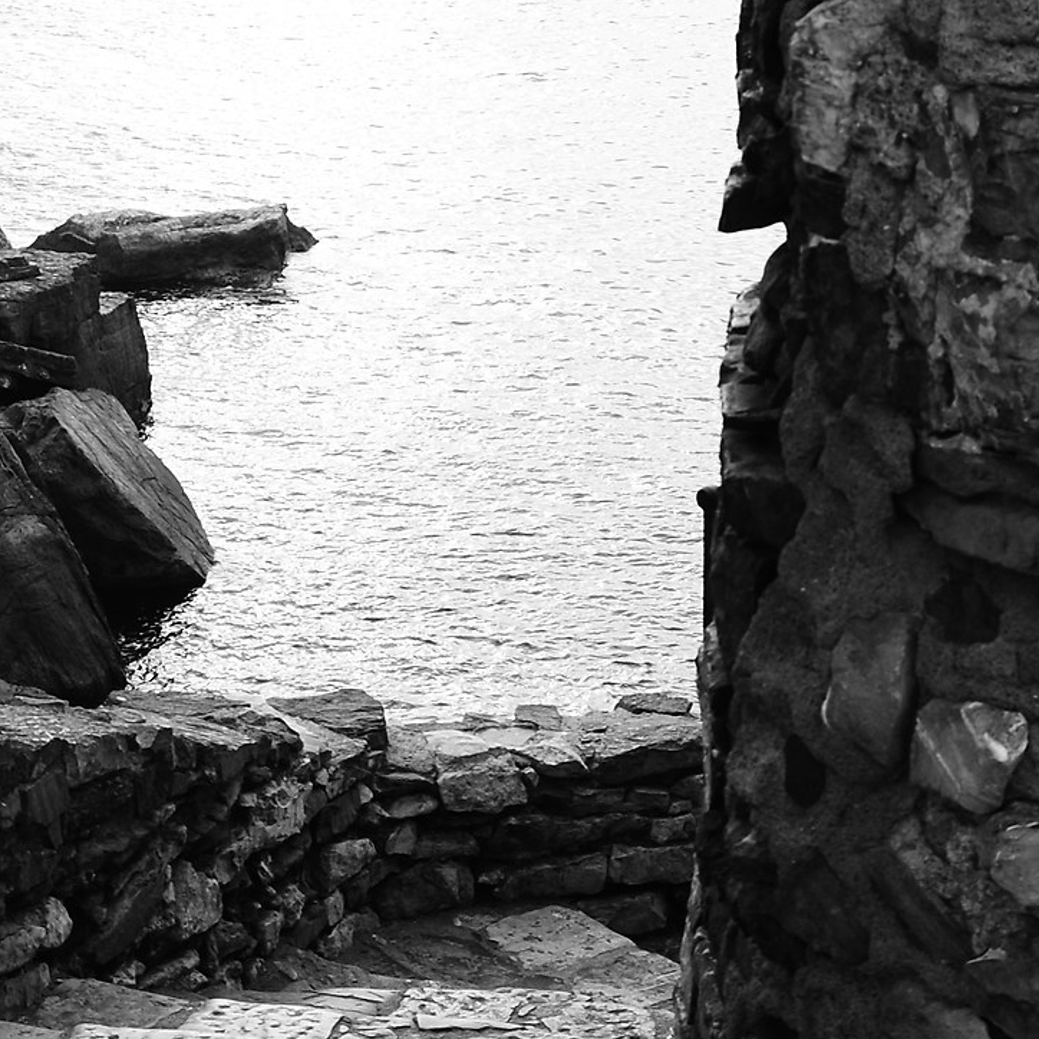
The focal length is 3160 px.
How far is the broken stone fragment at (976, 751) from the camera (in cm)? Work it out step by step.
Edges: (909, 751), (1026, 750)
Physical size: about 9.8 cm
Apparent size = sqrt((1026 - 909)^2 + (751 - 750)^2) = 117 px
Depth = focal length * physical size / apparent size = 3160 * 9.8 / 117 = 264.7 cm
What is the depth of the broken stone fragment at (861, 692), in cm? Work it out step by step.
Edges: (897, 613), (868, 762)
Physical size: about 12.8 cm
Apparent size = sqrt((897 - 868)^2 + (762 - 613)^2) = 152 px
Depth = focal length * physical size / apparent size = 3160 * 12.8 / 152 = 266.1 cm
